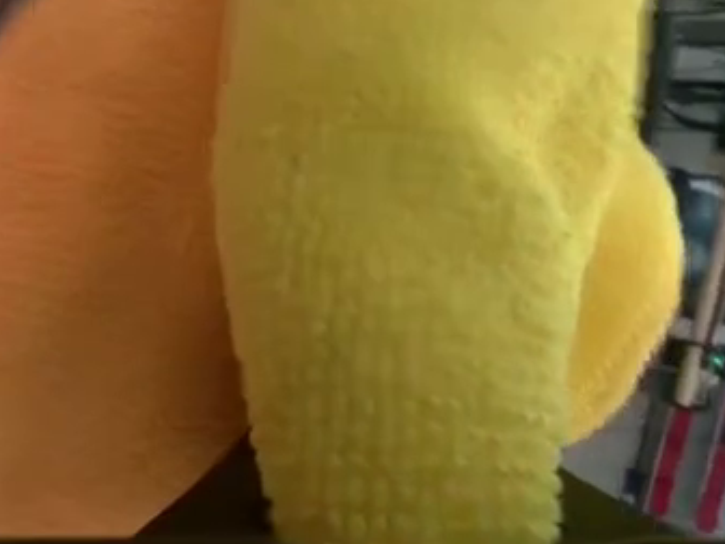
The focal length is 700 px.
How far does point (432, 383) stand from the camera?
0.066m

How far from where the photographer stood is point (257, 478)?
2.64 inches

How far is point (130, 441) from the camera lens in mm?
115

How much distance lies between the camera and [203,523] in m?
0.059

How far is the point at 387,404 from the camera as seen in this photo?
65 millimetres

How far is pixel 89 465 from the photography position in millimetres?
115

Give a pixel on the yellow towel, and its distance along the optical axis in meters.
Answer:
(439, 247), 0.068 meters

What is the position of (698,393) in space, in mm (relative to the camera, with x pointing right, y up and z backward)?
(932, -341, -2038)

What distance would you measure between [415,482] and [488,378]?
1.2cm

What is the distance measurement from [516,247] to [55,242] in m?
0.075

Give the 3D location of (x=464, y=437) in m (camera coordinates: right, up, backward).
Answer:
(0.009, -0.015, -0.065)

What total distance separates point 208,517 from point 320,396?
0.015 m

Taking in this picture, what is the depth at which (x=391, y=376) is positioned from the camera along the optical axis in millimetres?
65

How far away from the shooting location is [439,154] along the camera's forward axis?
70mm

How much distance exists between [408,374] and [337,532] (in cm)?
1.5
